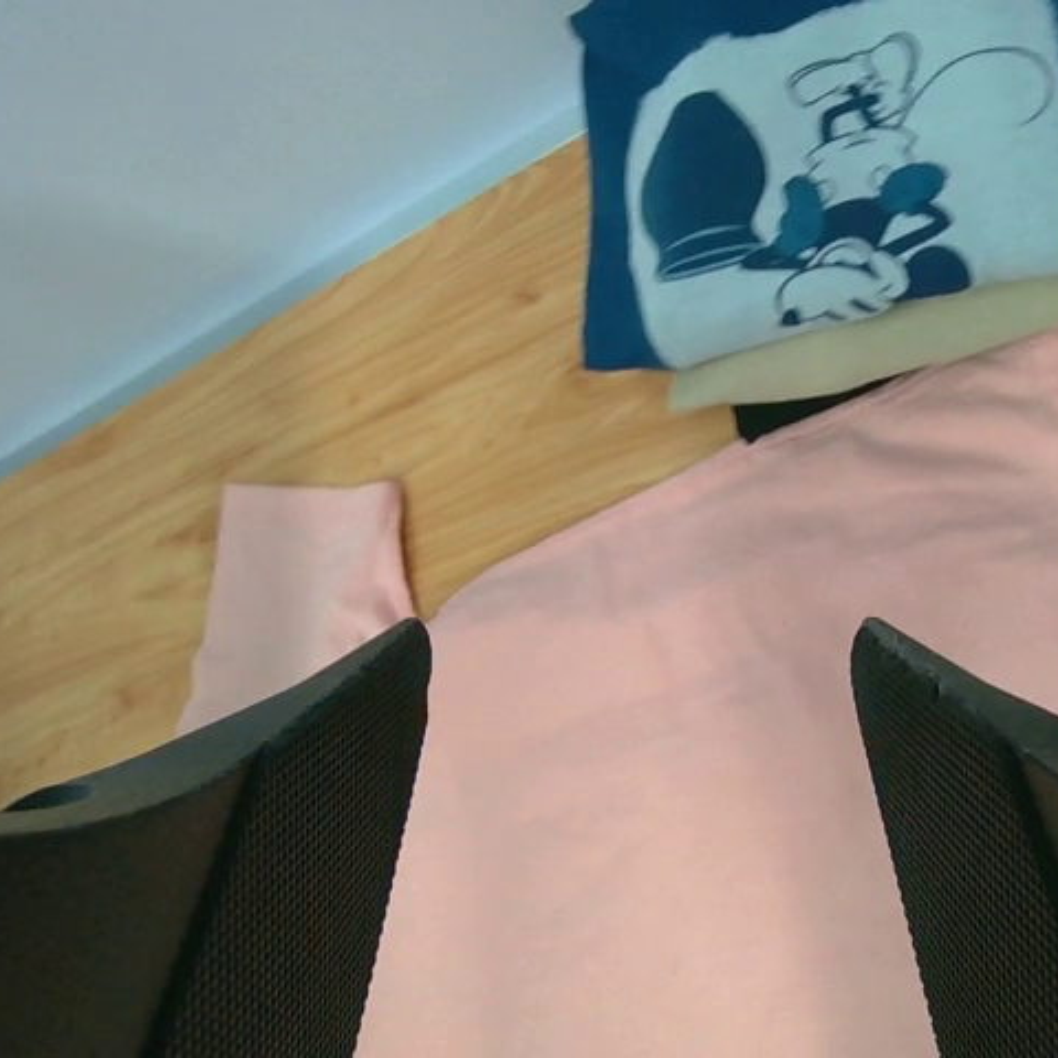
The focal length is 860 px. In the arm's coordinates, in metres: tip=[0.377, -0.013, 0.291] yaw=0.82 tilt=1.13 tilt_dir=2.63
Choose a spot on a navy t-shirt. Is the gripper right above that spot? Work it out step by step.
Navy t-shirt: pixel (880, 155)
Spot straight below the gripper: (923, 679)
Gap right in the image ≈ 0.017 m, after correcting for the viewing angle (in raw pixels, the point is left of the landing spot)
Gap up in the image ≈ 0.193 m
Image right, in the arm's axes = (cos(yaw), sin(yaw)) = (cos(0.82), sin(0.82)) = (0.682, 0.731)
Image up, in the arm's axes = (-sin(yaw), cos(yaw)) = (-0.731, 0.682)
Move = gap right × image right + gap up × image up = 0.017 × (0.682, 0.731) + 0.193 × (-0.731, 0.682) = (-0.129, 0.144) m
New position = tip + move = (0.377, -0.013) + (-0.129, 0.144) = (0.248, 0.131) m
Distance to move = √((-0.129)² + 0.144²) = 0.193 m
Lined up (within 0.02 m)? 0.193 ≥ 0.02, so no
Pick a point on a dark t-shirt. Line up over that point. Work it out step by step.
Dark t-shirt: pixel (803, 413)
Spot straight below the gripper: (923, 679)
Gap right in the image ≈ -0.044 m
Gap up in the image ≈ 0.127 m
Image right, in the arm's axes = (cos(yaw), sin(yaw)) = (cos(0.82), sin(0.82)) = (0.682, 0.731)
Image up, in the arm's axes = (-sin(yaw), cos(yaw)) = (-0.731, 0.682)
Move = gap right × image right + gap up × image up = -0.044 × (0.682, 0.731) + 0.127 × (-0.731, 0.682) = (-0.123, 0.054) m
New position = tip + move = (0.377, -0.013) + (-0.123, 0.054) = (0.254, 0.041) m
Distance to move = √((-0.123)² + 0.054²) = 0.134 m
Lined up to begin with (within 0.02 m)? 0.134 ≥ 0.02, so no
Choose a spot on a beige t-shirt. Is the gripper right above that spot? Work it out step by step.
Beige t-shirt: pixel (957, 331)
Spot straight below the gripper: (923, 679)
Gap right in the image ≈ 0.034 m
Gap up in the image ≈ 0.137 m
Image right, in the arm's axes = (cos(yaw), sin(yaw)) = (cos(0.82), sin(0.82)) = (0.682, 0.731)
Image up, in the arm's axes = (-sin(yaw), cos(yaw)) = (-0.731, 0.682)
Move = gap right × image right + gap up × image up = 0.034 × (0.682, 0.731) + 0.137 × (-0.731, 0.682) = (-0.077, 0.118) m
New position = tip + move = (0.377, -0.013) + (-0.077, 0.118) = (0.300, 0.105) m
Distance to move = √((-0.077)² + 0.118²) = 0.141 m
Lined up (within 0.02 m)? 0.141 ≥ 0.02, so no
